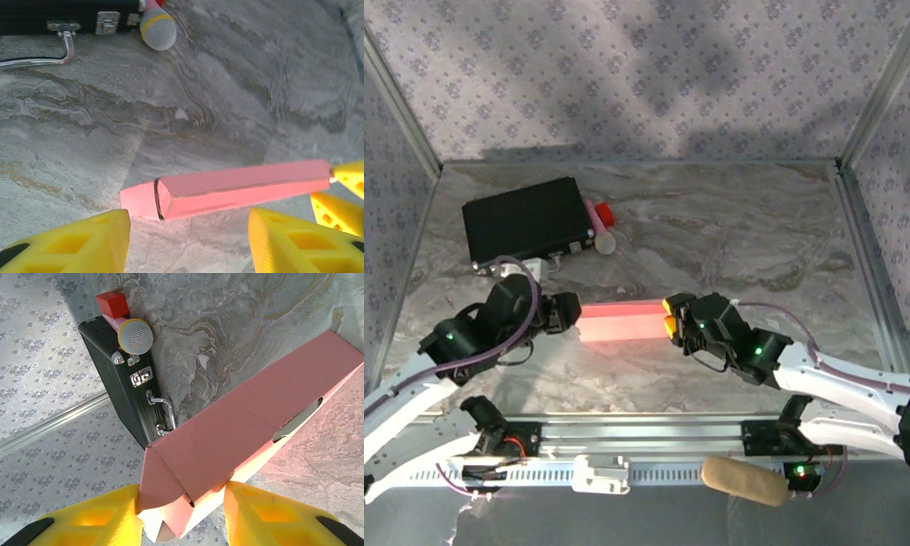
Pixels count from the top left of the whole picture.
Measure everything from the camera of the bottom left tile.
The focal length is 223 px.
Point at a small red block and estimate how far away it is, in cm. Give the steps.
Location: (112, 305)
Edges: (109, 291), (116, 319)
Span in the image = sqrt((116 - 109)^2 + (319 - 291)^2) = 29 px
True span ≈ 4.9 cm
Distance from the camera = focal length * true span / span in the image = 223 * 4.9 / 29 = 37.7 cm
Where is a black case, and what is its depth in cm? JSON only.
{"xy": [122, 387], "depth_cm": 39.2}
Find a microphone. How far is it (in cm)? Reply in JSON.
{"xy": [135, 335], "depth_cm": 30.9}
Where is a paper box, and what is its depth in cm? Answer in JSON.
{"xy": [256, 415], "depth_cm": 9.9}
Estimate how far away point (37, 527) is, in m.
0.06
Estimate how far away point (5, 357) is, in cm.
55.8
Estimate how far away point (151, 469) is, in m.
0.09
